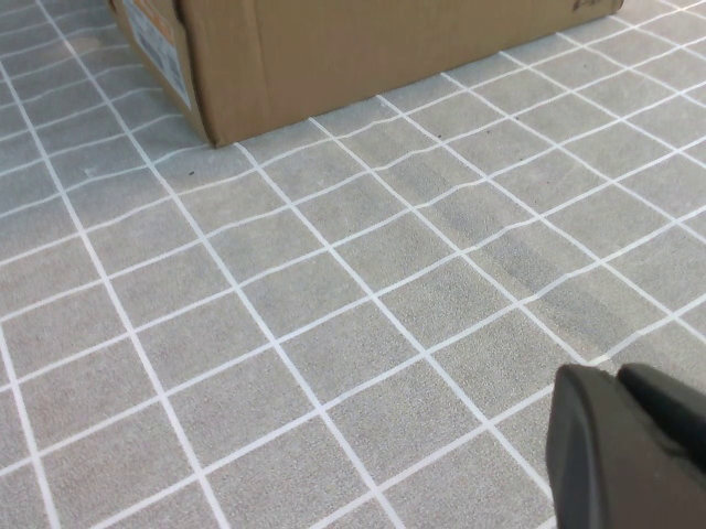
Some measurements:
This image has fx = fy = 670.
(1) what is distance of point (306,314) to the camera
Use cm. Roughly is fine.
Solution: Point (306,314) sits about 29 centimetres away.
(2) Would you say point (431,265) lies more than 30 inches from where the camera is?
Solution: Nope.
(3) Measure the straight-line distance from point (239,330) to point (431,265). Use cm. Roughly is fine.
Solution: Around 9 centimetres, point to point.
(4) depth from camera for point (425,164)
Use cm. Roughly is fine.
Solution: 36 centimetres, roughly.
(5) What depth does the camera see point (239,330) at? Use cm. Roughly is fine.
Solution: The depth is 28 centimetres.
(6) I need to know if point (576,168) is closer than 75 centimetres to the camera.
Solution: Yep.
